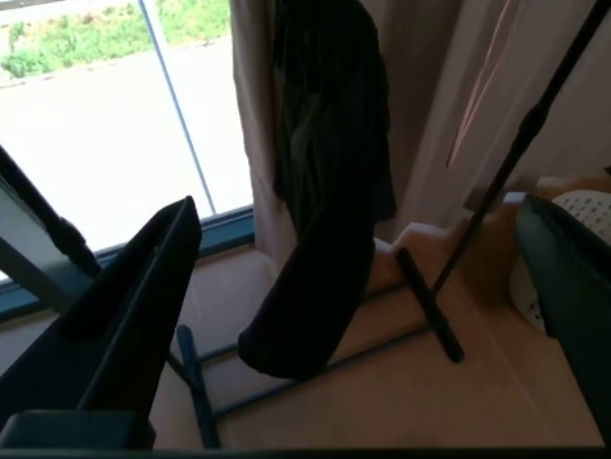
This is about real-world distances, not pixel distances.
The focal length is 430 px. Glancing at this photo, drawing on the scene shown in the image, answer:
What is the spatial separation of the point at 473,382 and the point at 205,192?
3.311 ft

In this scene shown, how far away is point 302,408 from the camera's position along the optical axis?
1.199 m

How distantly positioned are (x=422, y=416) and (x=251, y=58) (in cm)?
102.9

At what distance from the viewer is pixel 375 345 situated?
1.289 meters

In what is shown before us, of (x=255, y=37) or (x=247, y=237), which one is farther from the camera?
(x=247, y=237)

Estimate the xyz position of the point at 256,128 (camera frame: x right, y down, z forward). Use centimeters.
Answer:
(-9.1, -19.0, 80.0)

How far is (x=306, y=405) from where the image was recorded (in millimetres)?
1203

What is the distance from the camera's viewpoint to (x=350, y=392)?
1.219m

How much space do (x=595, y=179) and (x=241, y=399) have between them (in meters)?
1.521

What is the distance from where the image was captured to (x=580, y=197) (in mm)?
1207

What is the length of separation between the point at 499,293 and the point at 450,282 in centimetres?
16.8

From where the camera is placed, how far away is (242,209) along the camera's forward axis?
58.71 inches

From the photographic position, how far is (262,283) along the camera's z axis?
1387 mm

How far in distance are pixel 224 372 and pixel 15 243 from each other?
2.054ft

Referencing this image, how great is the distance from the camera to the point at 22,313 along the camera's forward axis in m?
1.325

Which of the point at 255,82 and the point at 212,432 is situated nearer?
the point at 255,82

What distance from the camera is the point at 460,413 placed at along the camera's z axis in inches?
46.26

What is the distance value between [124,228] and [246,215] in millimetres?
393

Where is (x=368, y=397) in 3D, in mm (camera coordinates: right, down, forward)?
(180, 482, 1208)

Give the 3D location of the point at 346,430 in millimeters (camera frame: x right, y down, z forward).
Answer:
(111, 553, 1162)
